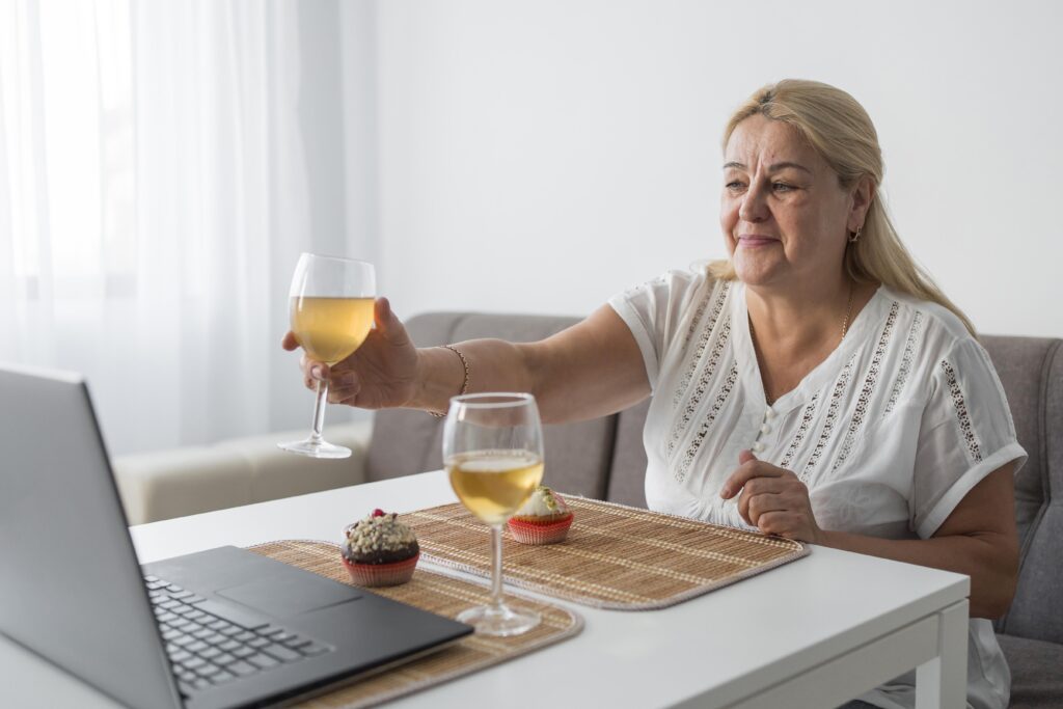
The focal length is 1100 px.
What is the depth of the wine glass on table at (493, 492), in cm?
92.2
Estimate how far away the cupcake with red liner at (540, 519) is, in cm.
124.8
